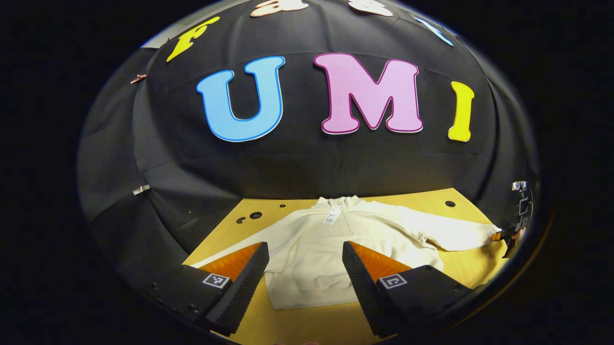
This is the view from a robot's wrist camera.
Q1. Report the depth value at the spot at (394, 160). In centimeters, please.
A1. 49.9

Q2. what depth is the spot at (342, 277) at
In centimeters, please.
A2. 27.3

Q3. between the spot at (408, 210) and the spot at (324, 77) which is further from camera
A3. spot at (408, 210)

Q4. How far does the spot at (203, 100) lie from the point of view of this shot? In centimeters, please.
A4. 42.3

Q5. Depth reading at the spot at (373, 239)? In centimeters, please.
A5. 36.3

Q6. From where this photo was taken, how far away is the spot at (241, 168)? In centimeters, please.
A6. 58.3

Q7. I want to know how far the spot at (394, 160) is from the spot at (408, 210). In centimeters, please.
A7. 21.5

